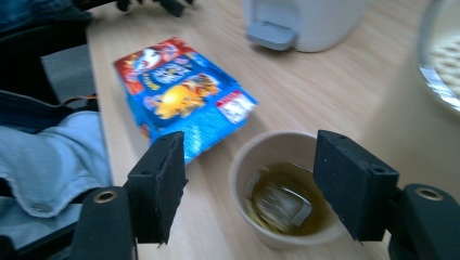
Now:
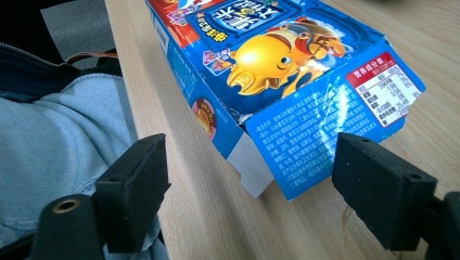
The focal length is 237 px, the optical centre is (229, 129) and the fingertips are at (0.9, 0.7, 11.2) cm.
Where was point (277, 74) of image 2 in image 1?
[181, 106]
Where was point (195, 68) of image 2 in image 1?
[139, 106]
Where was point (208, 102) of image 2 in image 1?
[147, 124]
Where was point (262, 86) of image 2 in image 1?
[172, 113]
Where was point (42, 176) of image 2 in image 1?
[46, 175]
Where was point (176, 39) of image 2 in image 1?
[129, 90]
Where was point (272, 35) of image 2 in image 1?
[183, 85]
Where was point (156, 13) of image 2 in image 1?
[119, 74]
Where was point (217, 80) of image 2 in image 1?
[151, 112]
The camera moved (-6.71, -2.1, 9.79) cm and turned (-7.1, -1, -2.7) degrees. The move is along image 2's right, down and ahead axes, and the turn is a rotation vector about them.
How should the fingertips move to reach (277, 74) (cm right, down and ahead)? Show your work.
Match in image 1: (181, 106)
Lens distortion: small
With the camera's turn undone = (181, 106) rotated by (7.1, 1, 2.7) degrees = (186, 74)
Parallax in x = 186 - 277 = -91 px
Pixels from centre = 186 - 229 = -43 px
Depth = (focal length * move right - pixels from centre * move ahead) / parallax = (237 * (-6.71) - (-43) * 9.79) / (-91) = (-1590.27 - (-420.97)) / (-91) = -1169.3 / (-91) = 12.8 cm
Right of the camera = (x - centre x) * depth / focal length = (277 - 229) * 12.8 / 237 = 2.6 cm
Down from the camera = (y - centre y) * depth / focal length = (74 - 129) * 12.8 / 237 = -3.0 cm
From the fingertips = (right, down, depth) - fingertips = (2.6, -3.0, 12.8) - (0.9, 0.7, 11.2) = (1.7, -3.7, 1.6) cm
Between the fingers? no
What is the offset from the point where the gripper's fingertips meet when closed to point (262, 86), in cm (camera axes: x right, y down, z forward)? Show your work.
Match in image 1: (172, 113)
Lens distortion: small
With the camera's turn undone = (172, 113) rotated by (7.1, 1, 2.7) degrees = (177, 81)
Parallax in x = 177 - 262 = -85 px
Pixels from centre = 177 - 229 = -52 px
Depth = (focal length * move right - pixels from centre * move ahead) / parallax = (237 * (-6.71) - (-52) * 9.79) / (-85) = (-1590.27 - (-509.08)) / (-85) = -1081.19 / (-85) = 12.7 cm
Right of the camera = (x - centre x) * depth / focal length = (262 - 229) * 12.7 / 237 = 1.8 cm
Down from the camera = (y - centre y) * depth / focal length = (86 - 129) * 12.7 / 237 = -2.3 cm
From the fingertips = (right, down, depth) - fingertips = (1.8, -2.3, 12.7) - (0.9, 0.7, 11.2) = (0.9, -3.0, 1.5) cm
Between the fingers? no
